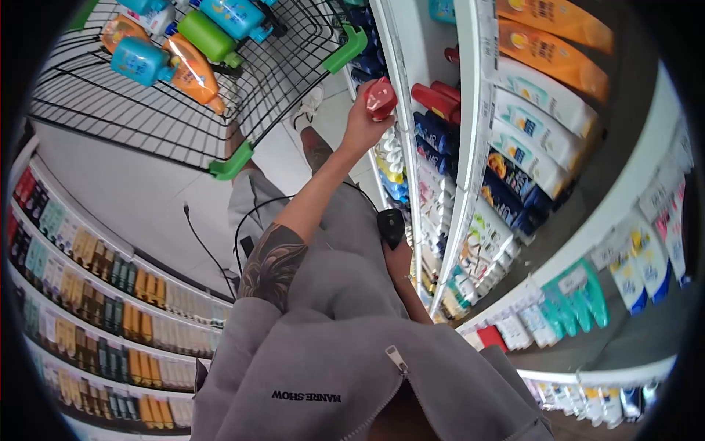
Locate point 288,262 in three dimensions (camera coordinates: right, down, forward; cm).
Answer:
(-8.7, 5.1, 29.3)

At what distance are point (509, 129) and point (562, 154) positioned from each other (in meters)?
0.120

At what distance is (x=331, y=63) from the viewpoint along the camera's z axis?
28.5cm

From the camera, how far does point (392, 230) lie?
518mm

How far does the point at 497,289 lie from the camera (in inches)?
40.89

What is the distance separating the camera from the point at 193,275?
158.1cm

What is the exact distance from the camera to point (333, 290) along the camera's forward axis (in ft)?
1.174

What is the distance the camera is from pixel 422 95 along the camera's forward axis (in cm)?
60.2

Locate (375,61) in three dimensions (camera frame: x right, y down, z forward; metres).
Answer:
(0.081, -0.608, 0.685)

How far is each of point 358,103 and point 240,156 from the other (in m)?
0.225

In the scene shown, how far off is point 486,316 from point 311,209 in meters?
0.871

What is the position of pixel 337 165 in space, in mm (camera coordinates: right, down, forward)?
(-25, -92, 349)

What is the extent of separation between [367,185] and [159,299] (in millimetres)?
1762

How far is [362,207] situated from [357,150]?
0.257 metres

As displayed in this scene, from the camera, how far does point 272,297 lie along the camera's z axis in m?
0.255

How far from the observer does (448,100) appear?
1.920 ft

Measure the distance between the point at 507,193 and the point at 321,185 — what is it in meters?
0.399

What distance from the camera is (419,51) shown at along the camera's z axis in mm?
513
